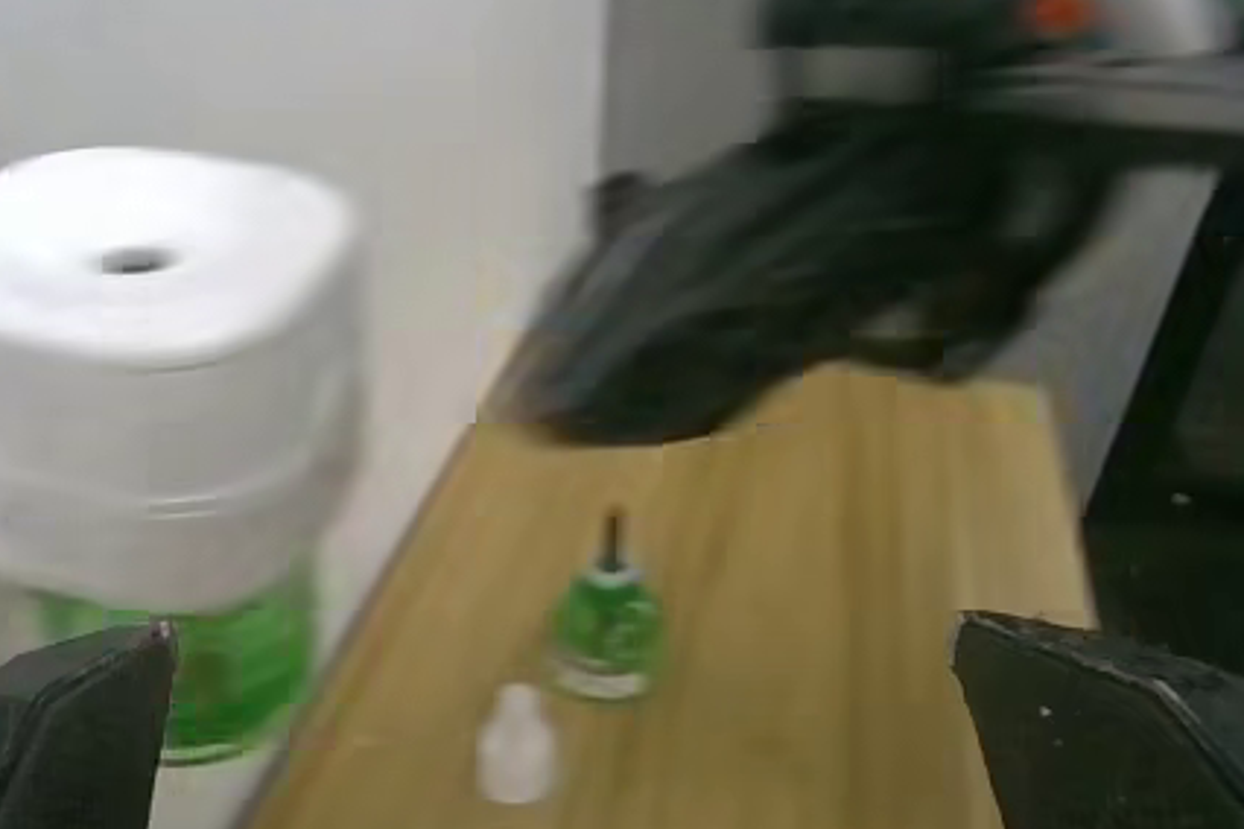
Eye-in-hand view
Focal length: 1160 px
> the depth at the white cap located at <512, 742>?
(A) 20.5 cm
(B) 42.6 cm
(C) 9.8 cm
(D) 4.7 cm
(B)
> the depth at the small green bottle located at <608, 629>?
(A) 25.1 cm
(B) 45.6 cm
(B)
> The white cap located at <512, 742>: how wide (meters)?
0.029 m
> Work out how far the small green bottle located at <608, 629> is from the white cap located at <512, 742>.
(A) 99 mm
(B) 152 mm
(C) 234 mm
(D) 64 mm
(D)
